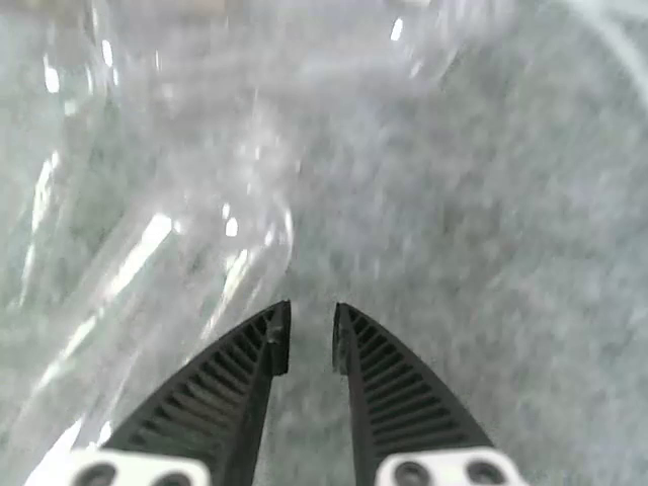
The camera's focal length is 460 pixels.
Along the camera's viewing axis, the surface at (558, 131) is 15.4 centimeters out.
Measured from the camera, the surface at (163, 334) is 14.0 centimeters away.
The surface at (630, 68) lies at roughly 15.8 centimeters from the camera.
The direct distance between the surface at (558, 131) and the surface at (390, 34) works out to 6.5 centimeters.
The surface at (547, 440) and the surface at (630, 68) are 12.8 centimeters apart.
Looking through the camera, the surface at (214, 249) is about 14.5 centimeters away.
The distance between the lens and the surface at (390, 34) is 15.4 centimeters.
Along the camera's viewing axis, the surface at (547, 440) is 14.3 centimeters out.
